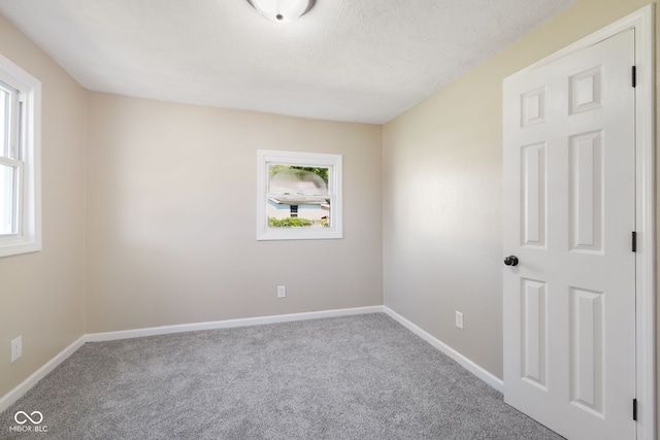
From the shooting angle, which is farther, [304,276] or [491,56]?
[304,276]

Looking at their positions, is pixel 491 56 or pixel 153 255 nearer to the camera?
pixel 491 56

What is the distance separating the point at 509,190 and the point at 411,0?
4.19 ft

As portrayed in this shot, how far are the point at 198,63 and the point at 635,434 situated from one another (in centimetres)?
337

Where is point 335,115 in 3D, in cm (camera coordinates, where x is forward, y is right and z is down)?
(335, 7, -122)

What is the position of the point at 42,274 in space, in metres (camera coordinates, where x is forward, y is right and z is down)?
(2.12, -2.13, 0.41)

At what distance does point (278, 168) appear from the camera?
3.40 metres

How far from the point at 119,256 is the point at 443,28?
335cm

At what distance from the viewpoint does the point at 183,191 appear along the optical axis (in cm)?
299

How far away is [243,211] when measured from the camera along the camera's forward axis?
126 inches

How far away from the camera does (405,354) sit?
2.53m

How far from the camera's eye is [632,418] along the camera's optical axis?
132 centimetres

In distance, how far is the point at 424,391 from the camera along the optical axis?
1995mm

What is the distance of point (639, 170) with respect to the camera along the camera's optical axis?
1294 mm

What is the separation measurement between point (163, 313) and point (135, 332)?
11.5 inches

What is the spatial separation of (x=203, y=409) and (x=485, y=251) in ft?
7.26

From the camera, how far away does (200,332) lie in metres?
2.99

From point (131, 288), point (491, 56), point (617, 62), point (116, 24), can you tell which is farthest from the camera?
point (131, 288)

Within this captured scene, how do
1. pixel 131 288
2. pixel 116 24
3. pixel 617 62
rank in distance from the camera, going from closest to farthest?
pixel 617 62, pixel 116 24, pixel 131 288

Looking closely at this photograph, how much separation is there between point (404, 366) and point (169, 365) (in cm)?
192

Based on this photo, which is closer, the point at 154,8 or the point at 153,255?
the point at 154,8

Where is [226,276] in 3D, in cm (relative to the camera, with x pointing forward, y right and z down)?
(313, -114, 62)

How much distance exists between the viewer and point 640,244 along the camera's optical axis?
4.25 ft
